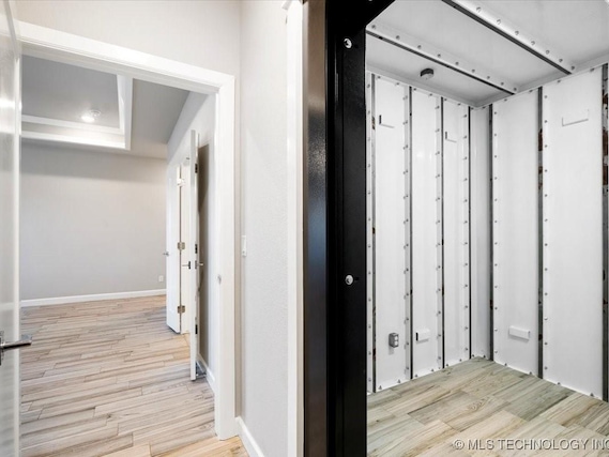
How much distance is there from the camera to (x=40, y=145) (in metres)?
4.77

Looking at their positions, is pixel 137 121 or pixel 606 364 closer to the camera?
pixel 606 364

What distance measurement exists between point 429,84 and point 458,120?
48cm

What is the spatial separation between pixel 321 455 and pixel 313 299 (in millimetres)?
519

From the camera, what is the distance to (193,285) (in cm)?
253

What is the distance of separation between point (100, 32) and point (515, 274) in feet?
11.1

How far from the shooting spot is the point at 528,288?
97.8 inches

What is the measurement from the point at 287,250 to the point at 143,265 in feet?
17.6

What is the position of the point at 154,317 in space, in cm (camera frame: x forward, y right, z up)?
(428, -216, -128)

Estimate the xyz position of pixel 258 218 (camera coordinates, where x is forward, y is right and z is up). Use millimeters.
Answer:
(1548, -240, 51)

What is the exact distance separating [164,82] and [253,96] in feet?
1.77

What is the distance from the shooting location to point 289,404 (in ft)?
3.90

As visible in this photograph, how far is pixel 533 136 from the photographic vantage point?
7.99ft

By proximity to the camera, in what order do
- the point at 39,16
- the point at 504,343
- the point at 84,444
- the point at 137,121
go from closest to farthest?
the point at 39,16 → the point at 84,444 → the point at 504,343 → the point at 137,121

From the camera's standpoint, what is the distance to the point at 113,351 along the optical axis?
3.05m

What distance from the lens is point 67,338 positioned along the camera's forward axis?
11.1ft

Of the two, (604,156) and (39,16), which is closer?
(39,16)

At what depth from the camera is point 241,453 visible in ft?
5.40

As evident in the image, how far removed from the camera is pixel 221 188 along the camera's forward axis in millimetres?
1784

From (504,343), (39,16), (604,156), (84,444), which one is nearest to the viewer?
(39,16)

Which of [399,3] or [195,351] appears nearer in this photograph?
[399,3]

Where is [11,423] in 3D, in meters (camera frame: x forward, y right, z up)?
(1.18, -1.16, -0.77)

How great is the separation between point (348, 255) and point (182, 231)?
2.92 m
